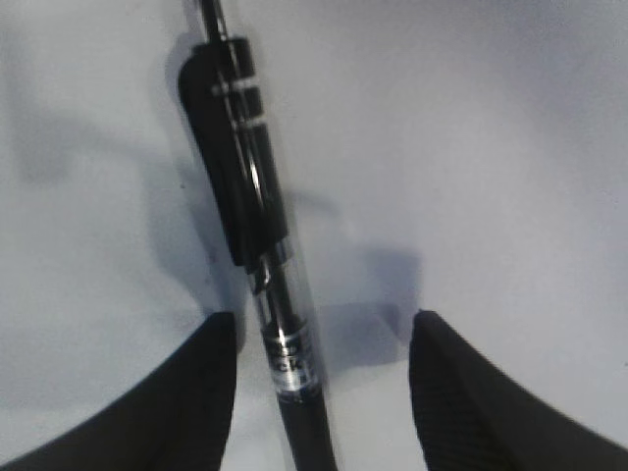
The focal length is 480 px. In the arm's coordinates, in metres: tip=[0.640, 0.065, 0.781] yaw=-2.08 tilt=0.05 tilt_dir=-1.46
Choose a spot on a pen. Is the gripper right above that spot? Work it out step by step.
Pen: pixel (219, 93)
Spot straight below the gripper: (322, 347)
Error right in the picture ~ -0.020 m
Error up in the picture ~ 0.062 m
Picture right, in the arm's axes = (cos(yaw), sin(yaw)) = (cos(-2.08), sin(-2.08)) = (-0.487, -0.873)
Picture up, in the arm's axes = (-sin(yaw), cos(yaw)) = (0.873, -0.487)
Move = error right * picture right + error up * picture up = -0.020 * (-0.487, -0.873) + 0.062 * (0.873, -0.487) = (0.064, -0.013) m
New position = tip + move = (0.640, 0.065) + (0.064, -0.013) = (0.704, 0.052) m
Length of the move = sqrt(0.064**2 + (-0.013)**2) = 0.065 m
Lined up (within 0.02 m)? 0.065 >= 0.02, so no
